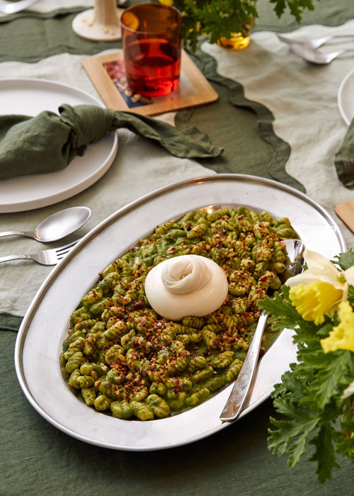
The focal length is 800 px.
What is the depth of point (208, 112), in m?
1.156
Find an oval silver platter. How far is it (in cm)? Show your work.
Location: (100, 256)
Edge pixels: (40, 412), (292, 188)
Size in pixels = √((292 - 40)² + (412 - 188)²) = 337 px
Real size ≈ 35.2 cm
Distance from the camera = focal length · real size / size in pixels = 800 · 35.2 / 337 = 83.6 cm
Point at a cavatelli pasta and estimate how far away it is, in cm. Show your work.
Location: (160, 346)
Edge pixels: (86, 402), (287, 219)
Size in pixels = √((287 - 86)² + (402 - 219)²) = 272 px
Real size ≈ 27.7 cm
Distance from the camera = focal length · real size / size in pixels = 800 · 27.7 / 272 = 81.5 cm
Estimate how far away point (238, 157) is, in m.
1.082
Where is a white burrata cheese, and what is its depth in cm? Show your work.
Location: (186, 287)
Edge pixels: (145, 291), (227, 283)
Size in pixels = √((227 - 145)² + (291 - 283)²) = 82 px
Real size ≈ 8.5 cm
Distance from the camera = focal length · real size / size in pixels = 800 · 8.5 / 82 = 82.9 cm
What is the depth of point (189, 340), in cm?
80.6
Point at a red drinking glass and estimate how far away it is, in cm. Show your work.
Location: (151, 48)
Edge pixels: (149, 3), (154, 96)
Size in pixels = √((154 - 149)² + (96 - 3)²) = 93 px
Real size ≈ 12.9 cm
Distance from the camera = focal length · real size / size in pixels = 800 · 12.9 / 93 = 111.0 cm
